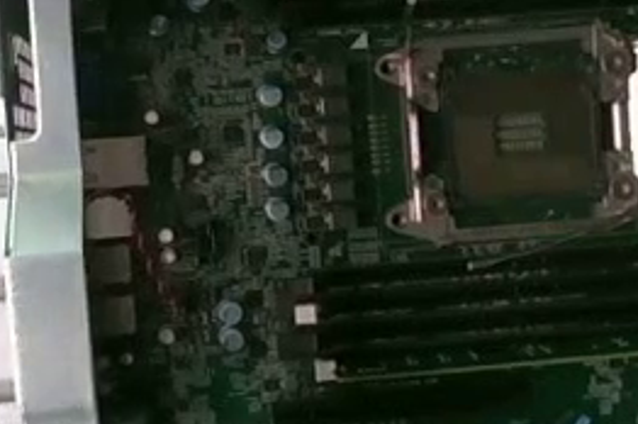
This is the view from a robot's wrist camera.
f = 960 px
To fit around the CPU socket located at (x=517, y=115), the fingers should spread 82 millimetres.
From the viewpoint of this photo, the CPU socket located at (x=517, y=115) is 352 millimetres away.
